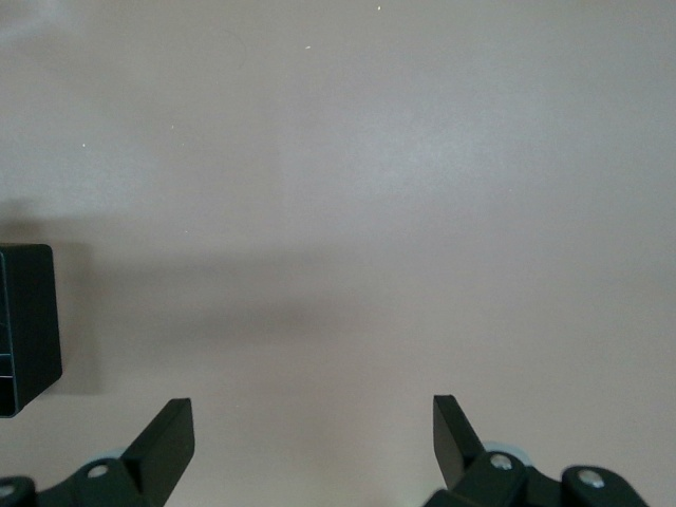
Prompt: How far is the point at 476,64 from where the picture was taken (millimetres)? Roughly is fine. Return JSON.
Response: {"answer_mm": 571}

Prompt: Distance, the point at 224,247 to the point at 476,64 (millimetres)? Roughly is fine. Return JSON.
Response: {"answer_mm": 453}

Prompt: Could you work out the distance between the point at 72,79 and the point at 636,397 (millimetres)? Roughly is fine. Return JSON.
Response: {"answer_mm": 987}

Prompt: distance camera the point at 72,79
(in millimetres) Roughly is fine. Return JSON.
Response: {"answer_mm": 596}

